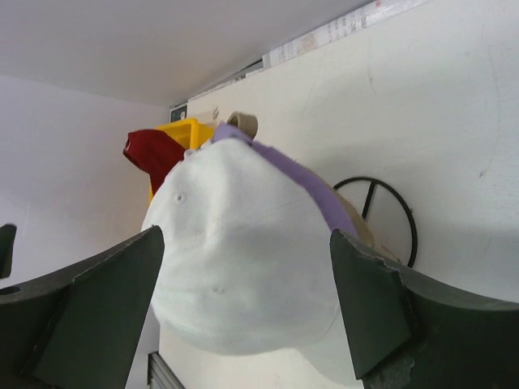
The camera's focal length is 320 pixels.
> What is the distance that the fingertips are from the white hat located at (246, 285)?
5.4 cm
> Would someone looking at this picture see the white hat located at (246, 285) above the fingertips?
no
